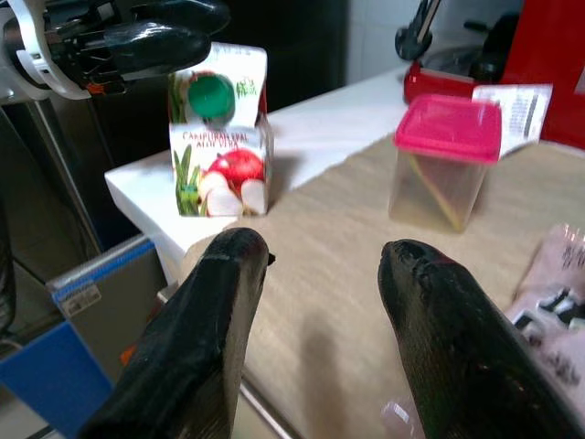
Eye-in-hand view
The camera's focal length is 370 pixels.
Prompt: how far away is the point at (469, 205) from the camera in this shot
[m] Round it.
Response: 0.23 meters

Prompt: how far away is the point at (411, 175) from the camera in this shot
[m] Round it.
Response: 0.23 meters

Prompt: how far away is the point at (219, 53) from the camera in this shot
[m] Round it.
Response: 0.24 meters

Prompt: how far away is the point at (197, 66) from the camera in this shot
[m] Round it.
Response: 0.24 meters

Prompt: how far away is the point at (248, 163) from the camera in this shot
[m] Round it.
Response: 0.26 meters

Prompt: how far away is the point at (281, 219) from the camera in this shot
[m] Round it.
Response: 0.27 meters

